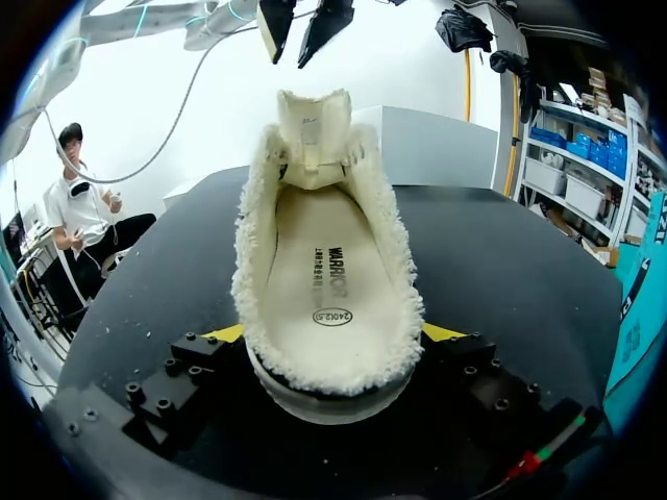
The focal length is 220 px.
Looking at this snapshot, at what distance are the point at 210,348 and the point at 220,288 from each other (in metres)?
0.09

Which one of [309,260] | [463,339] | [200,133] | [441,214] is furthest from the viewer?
[200,133]

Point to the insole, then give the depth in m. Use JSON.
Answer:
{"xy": [322, 270], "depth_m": 0.127}

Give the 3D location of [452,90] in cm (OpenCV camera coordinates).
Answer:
(92.8, -124.4, 120.1)

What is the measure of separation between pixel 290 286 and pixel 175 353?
68 mm

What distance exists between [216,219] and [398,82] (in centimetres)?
156.0

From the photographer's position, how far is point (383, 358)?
0.07m

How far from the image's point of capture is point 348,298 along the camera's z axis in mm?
107

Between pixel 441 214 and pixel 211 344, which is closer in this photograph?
pixel 211 344

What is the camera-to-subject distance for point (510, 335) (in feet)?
0.32

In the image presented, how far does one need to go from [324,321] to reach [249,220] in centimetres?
5.6

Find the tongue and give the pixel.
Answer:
(314,131)

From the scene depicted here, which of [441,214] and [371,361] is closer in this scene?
[371,361]

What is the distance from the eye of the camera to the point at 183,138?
1.09m

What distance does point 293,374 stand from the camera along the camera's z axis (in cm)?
6.6

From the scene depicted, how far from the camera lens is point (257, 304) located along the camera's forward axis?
0.253ft

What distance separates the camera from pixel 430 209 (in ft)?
0.90

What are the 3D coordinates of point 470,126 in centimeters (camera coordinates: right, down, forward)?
(26.9, -24.1, 32.4)

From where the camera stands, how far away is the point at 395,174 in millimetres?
361
